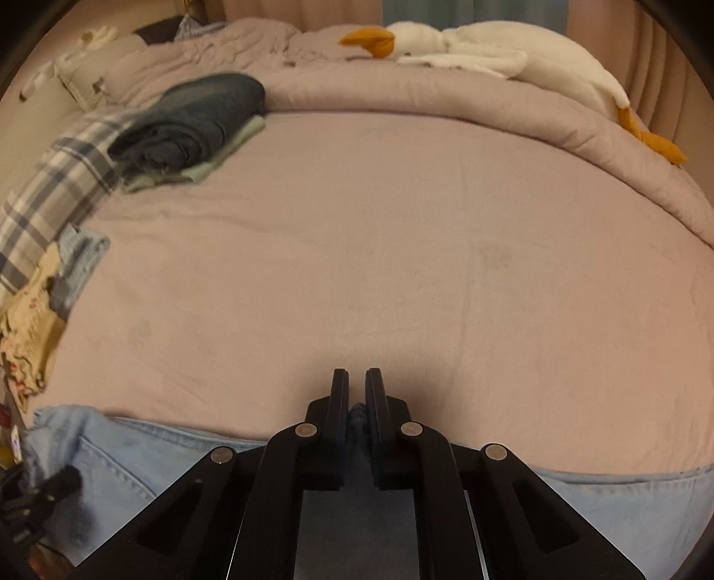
Relative to the camera, is the surface at [416, 381] farther off than the rolled mauve comforter seen at [446, 98]?
no
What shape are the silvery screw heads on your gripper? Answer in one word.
Round
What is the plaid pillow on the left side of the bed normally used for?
It is normally used to support someone's head while they rest or sleep.
Which is closest to the camera between the surface at [382, 423] and the surface at [340, 178]?
the surface at [382, 423]
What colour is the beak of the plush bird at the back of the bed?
The plush bird's beak is orange.
